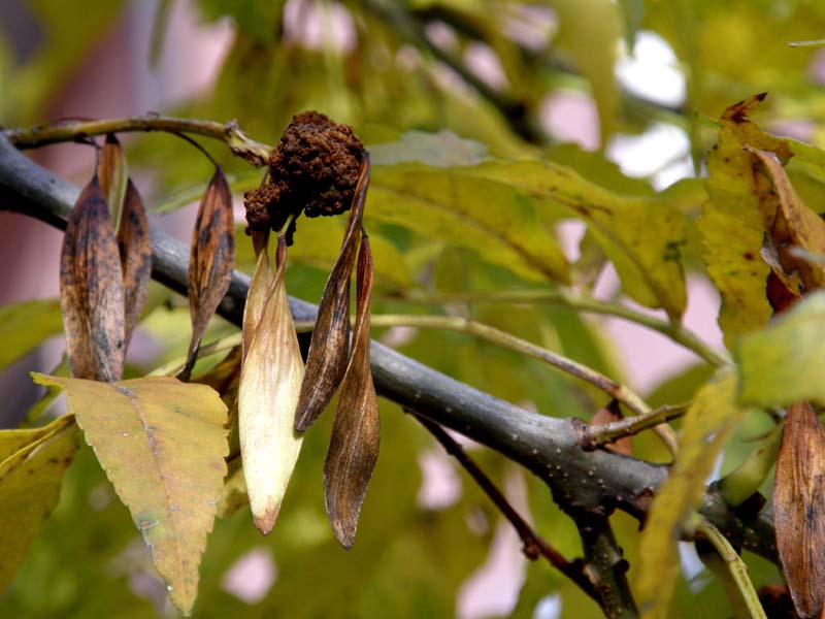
Calculate the distance from the small twig at (x=527, y=351) to the leaf stem at (x=584, y=306). In millimeters, please. Answer: My estimate is 40 millimetres.
is the dried seed husk at (x=355, y=421) nearer to camera compared to the green leaf at (x=530, y=217) Answer: yes
I'm trying to tell which is farther from the camera, the spot at pixel (x=155, y=409) or the leaf stem at (x=584, y=306). Answer: The leaf stem at (x=584, y=306) is further.
Looking at this photo, what's the depth of the dried flower cluster at (x=331, y=359)? In millimeters, please. Answer: It's roughly 173 millimetres from the lens.
distance from the dried flower cluster at (x=331, y=359) to the dried seed husk at (x=355, y=421)? In millimeters, please. Answer: About 7 millimetres, straight-line.
Now find how far the brown seed pod at (x=306, y=174) is from the green leaf at (x=530, y=217). In millimeters, please. Answer: Somewhere around 73 millimetres.
Quick one: depth of the spot at pixel (x=341, y=375)? In millimeters, please. Answer: 174 millimetres, roughly.
